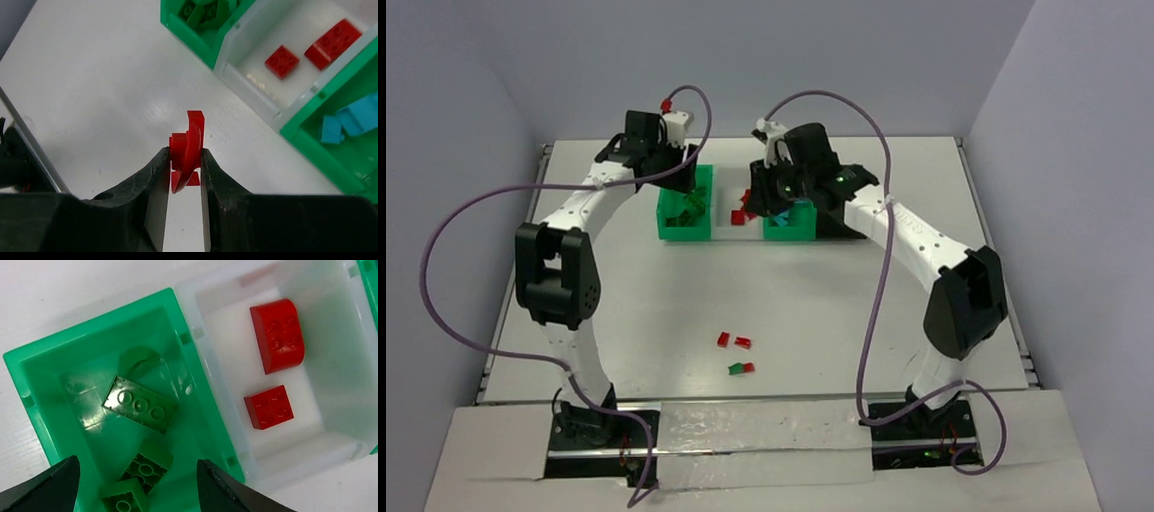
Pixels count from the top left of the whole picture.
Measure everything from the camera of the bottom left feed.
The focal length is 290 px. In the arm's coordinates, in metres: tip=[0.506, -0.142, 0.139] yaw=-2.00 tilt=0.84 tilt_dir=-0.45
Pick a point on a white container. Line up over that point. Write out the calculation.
White container: pixel (339, 438)
Where the gripper would land: (139, 444)
Offset right in the picture ≈ 0.175 m
Offset up in the picture ≈ 0.006 m
Picture right, in the arm's axes = (cos(yaw), sin(yaw)) = (cos(-2.00), sin(-2.00)) = (-0.416, -0.909)
Picture up, in the arm's axes = (-sin(yaw), cos(yaw)) = (0.909, -0.416)
Move = offset right * picture right + offset up * picture up = 0.175 * (-0.416, -0.909) + 0.006 * (0.909, -0.416) = (-0.067, -0.162) m
Target = tip + move = (0.506, -0.142) + (-0.067, -0.162) = (0.439, -0.304) m
Distance to move = sqrt((-0.067)^2 + (-0.162)^2) = 0.175 m
Already lined up (within 0.02 m)? 0.175 >= 0.02, so no
